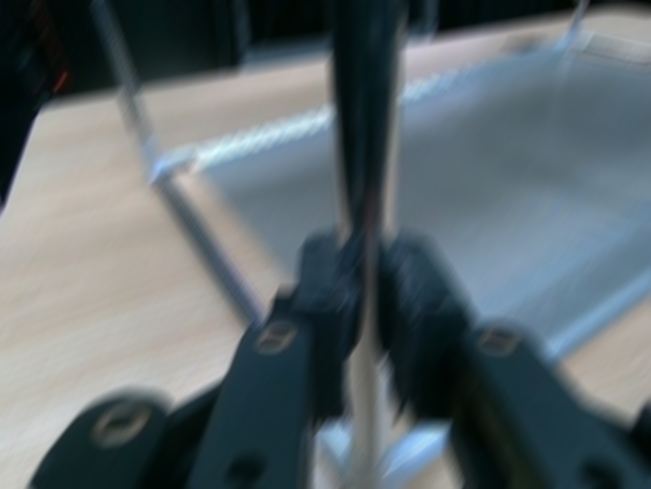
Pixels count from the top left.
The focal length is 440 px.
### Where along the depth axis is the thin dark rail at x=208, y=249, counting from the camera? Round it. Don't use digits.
twenty-four centimetres

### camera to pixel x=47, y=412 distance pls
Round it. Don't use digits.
seventeen centimetres

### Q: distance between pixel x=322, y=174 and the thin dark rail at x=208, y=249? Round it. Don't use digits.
eleven centimetres

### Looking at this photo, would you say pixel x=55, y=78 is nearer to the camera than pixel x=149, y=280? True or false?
false

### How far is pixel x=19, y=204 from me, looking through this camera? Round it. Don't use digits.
thirty centimetres

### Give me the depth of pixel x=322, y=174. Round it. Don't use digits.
thirty-one centimetres

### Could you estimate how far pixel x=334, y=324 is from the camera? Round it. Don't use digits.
eight centimetres

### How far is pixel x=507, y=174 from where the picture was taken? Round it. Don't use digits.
twenty-nine centimetres

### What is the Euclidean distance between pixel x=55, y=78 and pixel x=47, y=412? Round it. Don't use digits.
one hundred eighty-two centimetres

